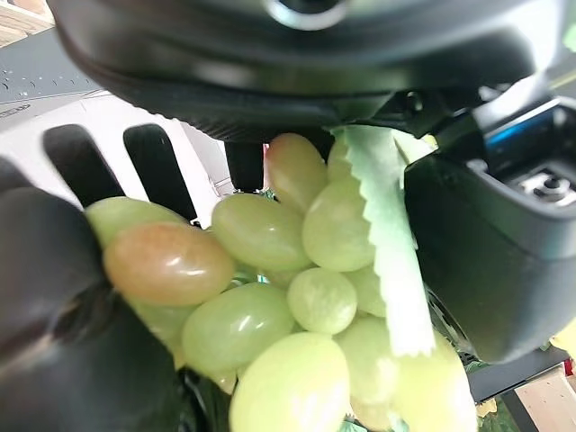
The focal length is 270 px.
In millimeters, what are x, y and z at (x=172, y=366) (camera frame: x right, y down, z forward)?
(-32, 35, 67)

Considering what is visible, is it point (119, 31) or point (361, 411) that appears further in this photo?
point (361, 411)

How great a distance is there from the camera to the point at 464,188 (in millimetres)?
55

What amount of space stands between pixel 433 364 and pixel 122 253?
0.08 metres

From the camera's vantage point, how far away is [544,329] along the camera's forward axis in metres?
0.06

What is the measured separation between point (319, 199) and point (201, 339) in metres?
0.04

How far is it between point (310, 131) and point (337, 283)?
0.138ft

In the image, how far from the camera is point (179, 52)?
0.145 feet

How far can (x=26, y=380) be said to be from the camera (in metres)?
0.05

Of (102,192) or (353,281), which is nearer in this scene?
(353,281)

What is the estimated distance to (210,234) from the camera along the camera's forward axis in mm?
73

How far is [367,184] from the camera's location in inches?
2.63

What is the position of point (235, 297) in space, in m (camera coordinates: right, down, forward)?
(-0.017, 0.018, 0.069)

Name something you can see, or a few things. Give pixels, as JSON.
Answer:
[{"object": "grapes", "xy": [270, 287]}]

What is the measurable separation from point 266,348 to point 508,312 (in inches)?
2.22

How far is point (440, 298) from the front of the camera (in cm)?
7.4

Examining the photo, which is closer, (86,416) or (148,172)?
(86,416)

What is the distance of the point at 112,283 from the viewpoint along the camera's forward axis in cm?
6.2
